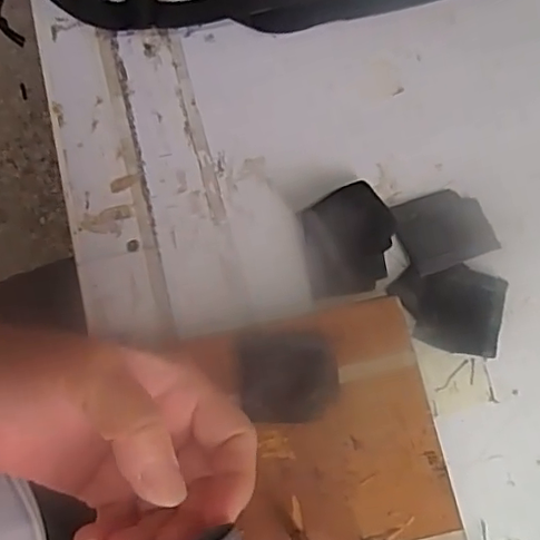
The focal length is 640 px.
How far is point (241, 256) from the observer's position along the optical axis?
0.40 meters

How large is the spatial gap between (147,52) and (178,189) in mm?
104

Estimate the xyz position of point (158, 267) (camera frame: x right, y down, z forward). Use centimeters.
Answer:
(-7.0, -0.1, 39.6)

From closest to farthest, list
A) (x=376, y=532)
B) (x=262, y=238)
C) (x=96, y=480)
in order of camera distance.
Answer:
1. (x=96, y=480)
2. (x=376, y=532)
3. (x=262, y=238)

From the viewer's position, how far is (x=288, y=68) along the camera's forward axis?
434 millimetres

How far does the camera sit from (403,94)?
0.43 m

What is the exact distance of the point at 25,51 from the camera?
1288mm

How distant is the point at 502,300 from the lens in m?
0.38

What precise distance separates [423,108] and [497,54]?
6.5cm

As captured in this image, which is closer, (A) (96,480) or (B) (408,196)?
(A) (96,480)

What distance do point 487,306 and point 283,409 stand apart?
0.442 feet

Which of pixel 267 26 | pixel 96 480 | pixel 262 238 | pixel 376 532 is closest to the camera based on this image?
pixel 96 480

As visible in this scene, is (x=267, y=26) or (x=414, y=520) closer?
(x=414, y=520)

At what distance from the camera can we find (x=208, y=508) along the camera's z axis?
22.8 centimetres

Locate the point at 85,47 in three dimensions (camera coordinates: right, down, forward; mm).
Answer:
(-128, -153, 443)

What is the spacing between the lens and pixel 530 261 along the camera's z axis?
15.61 inches

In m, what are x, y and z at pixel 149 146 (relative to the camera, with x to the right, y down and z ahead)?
(-0.079, -0.080, 0.418)

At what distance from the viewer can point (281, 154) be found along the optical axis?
1.373 ft

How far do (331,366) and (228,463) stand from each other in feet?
0.47

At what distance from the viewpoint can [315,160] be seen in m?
0.42

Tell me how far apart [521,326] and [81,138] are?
0.988ft

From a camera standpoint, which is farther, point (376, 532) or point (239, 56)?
point (239, 56)

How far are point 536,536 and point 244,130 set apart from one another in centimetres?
29.9
